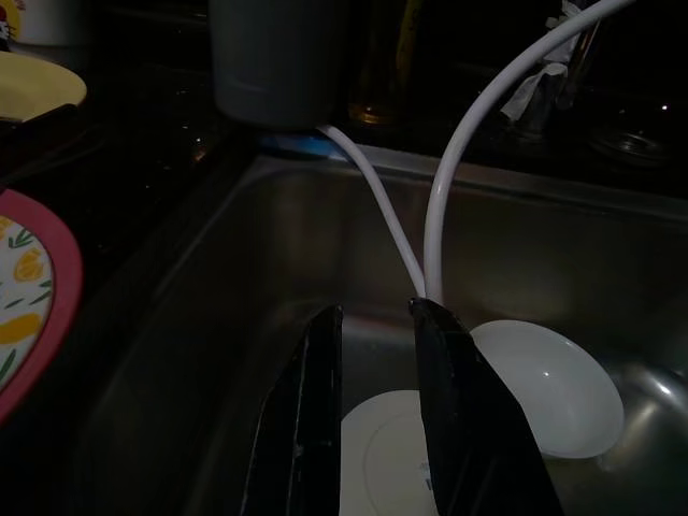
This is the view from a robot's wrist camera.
Going straight from the white plate seen at (376, 457) to the white bowl seen at (548, 388) covers 6.8 inches.
Going straight from pixel (145, 18) to pixel (273, 401) covers 19.5 inches.
Going straight from pixel (352, 209) to pixel (567, 314) covers 9.8 inches.
